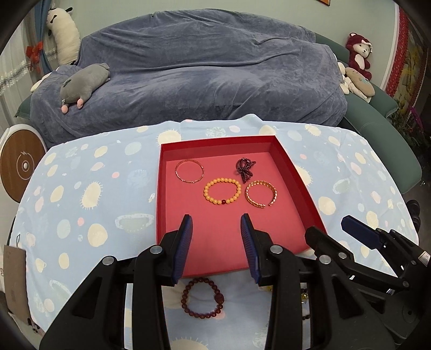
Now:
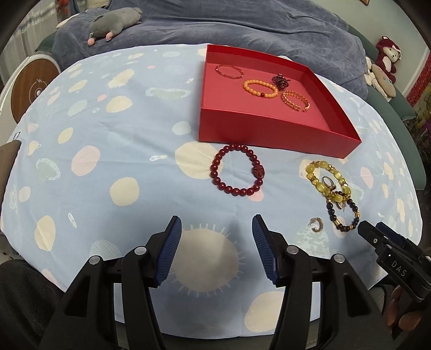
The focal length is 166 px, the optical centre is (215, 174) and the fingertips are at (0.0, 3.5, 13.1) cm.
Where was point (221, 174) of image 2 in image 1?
[190, 305]
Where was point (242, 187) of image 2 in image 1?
[207, 312]
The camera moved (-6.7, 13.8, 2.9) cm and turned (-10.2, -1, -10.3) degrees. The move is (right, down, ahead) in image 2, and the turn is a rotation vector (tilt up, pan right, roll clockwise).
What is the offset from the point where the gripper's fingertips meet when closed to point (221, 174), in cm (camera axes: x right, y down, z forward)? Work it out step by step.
In image 1: (190, 305)
Lens distortion: too large to triangulate
Depth by eye ≈ 17.7 cm
Right of the camera = (x − centre x) × depth ÷ focal length = (221 − 215) × 17.7 ÷ 166 = 0.6 cm
Down from the camera = (y − centre y) × depth ÷ focal length = (174 − 174) × 17.7 ÷ 166 = 0.0 cm
From the fingertips = (right, down, depth) − fingertips = (0.6, 0.0, 17.7) − (0.0, 3.5, 13.1) = (0.6, -3.5, 4.6) cm
Between the fingers? no
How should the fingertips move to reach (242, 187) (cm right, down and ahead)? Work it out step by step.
In image 1: (207, 312)
Lens distortion: too large to triangulate
Depth by eye ≈ 17.3 cm
Right of the camera = (x − centre x) × depth ÷ focal length = (242 − 215) × 17.3 ÷ 166 = 2.8 cm
Down from the camera = (y − centre y) × depth ÷ focal length = (187 − 174) × 17.3 ÷ 166 = 1.4 cm
From the fingertips = (right, down, depth) − fingertips = (2.8, 1.4, 17.3) − (0.0, 3.5, 13.1) = (2.8, -2.1, 4.2) cm
Between the fingers? no
